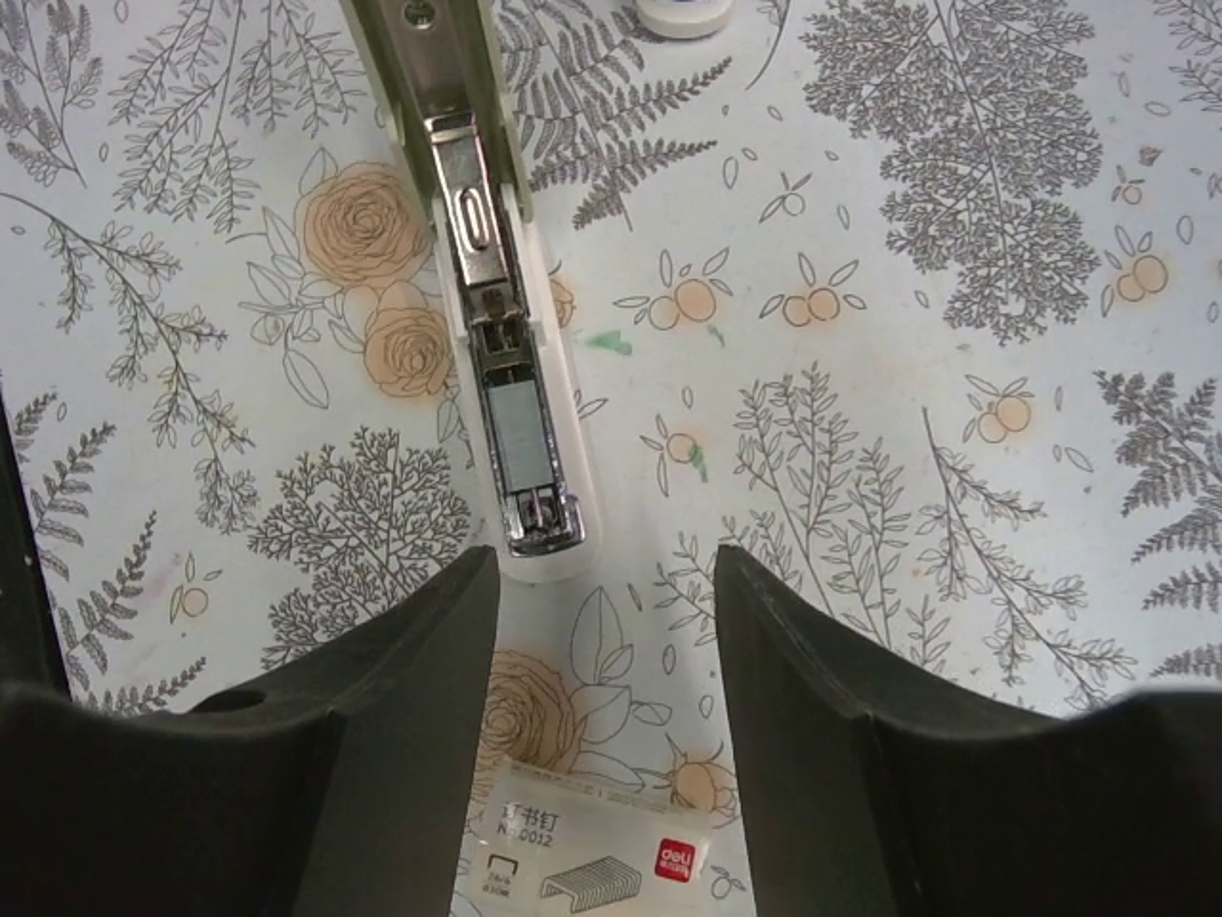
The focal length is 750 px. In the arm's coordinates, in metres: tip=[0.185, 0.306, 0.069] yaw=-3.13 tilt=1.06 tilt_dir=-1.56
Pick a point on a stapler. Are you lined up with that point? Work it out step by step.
Stapler: at (430, 52)
Where the gripper would land if it went straight down: (607, 575)
Error right in the image ≈ -0.038 m
Error up in the image ≈ 0.106 m
Image right, in the arm's axes = (cos(yaw), sin(yaw)) = (cos(-3.13), sin(-3.13)) = (-1.000, -0.012)
Image up, in the arm's axes = (-sin(yaw), cos(yaw)) = (0.012, -1.000)
Move = error right × image right + error up × image up = -0.038 × (-1.000, -0.012) + 0.106 × (0.012, -1.000) = (0.039, -0.106) m
Goal = tip + move = (0.185, 0.306) + (0.039, -0.106) = (0.224, 0.200) m
Distance to move = √(0.039² + (-0.106)²) = 0.113 m
Lined up (within 0.02 m)? 0.113 ≥ 0.02, so no
